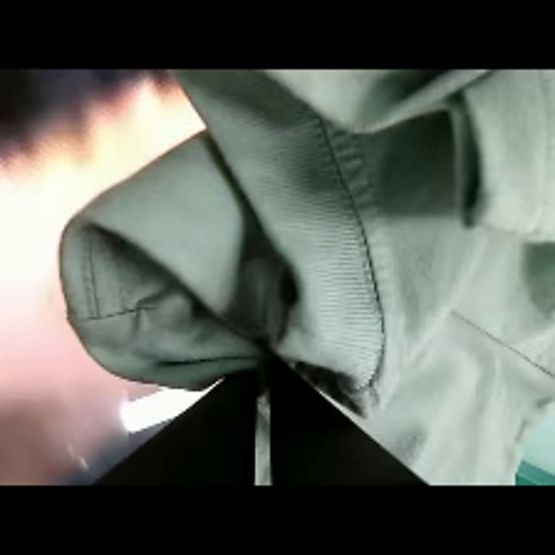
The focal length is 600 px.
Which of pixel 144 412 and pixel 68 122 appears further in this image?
pixel 144 412

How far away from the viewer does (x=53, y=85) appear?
13.6 centimetres

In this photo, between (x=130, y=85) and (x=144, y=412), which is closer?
(x=130, y=85)

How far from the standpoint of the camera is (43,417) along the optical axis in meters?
0.18

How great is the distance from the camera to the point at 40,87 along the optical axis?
0.14 metres

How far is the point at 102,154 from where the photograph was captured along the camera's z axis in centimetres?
14.9

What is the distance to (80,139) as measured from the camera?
0.14m

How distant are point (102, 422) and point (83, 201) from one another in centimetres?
7.6

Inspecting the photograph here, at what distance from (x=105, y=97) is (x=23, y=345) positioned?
72 millimetres

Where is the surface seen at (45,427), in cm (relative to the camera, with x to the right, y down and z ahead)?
(-6.5, 4.3, 18.3)

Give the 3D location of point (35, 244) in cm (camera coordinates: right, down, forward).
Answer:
(-5.7, -1.1, 15.3)

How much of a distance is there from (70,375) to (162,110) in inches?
3.25

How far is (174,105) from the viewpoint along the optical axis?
15.1cm

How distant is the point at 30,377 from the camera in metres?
0.17

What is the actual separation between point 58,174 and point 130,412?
0.08 meters

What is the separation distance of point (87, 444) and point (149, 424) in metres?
0.02

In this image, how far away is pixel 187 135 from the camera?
0.513ft

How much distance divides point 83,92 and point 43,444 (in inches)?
4.28

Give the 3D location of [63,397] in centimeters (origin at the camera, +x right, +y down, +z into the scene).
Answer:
(-5.9, 3.3, 18.0)

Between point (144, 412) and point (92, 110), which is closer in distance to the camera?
point (92, 110)

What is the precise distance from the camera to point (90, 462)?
19.8 cm
